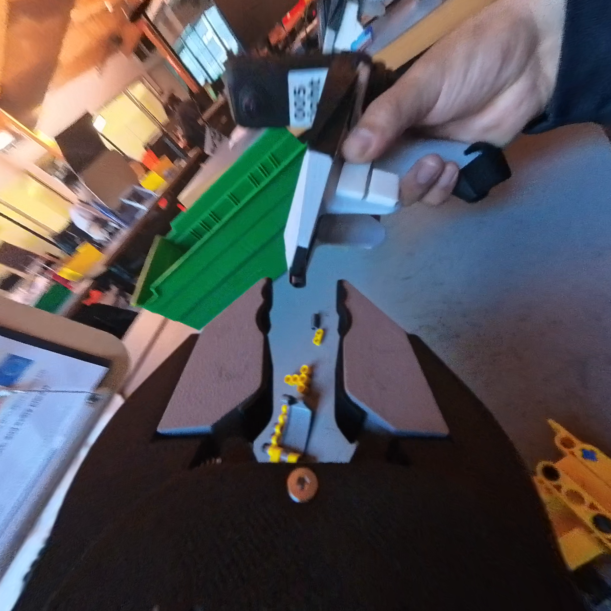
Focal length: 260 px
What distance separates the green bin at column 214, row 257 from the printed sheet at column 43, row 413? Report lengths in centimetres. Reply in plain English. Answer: 24.3 cm
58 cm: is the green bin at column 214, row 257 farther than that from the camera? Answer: no
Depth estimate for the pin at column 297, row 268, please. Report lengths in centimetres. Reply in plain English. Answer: Maybe 13.5 cm.
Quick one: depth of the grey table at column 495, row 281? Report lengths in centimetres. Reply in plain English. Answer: 17.6 cm.
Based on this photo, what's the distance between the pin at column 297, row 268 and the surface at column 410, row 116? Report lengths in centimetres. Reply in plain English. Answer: Approximately 10.4 cm.
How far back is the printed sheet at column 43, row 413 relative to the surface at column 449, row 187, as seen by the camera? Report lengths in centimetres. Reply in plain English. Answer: About 9.8 cm.
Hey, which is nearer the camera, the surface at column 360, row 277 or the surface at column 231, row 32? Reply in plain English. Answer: The surface at column 360, row 277 is the nearer one.
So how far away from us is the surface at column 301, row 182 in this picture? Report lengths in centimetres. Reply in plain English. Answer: The depth is 13.7 cm.
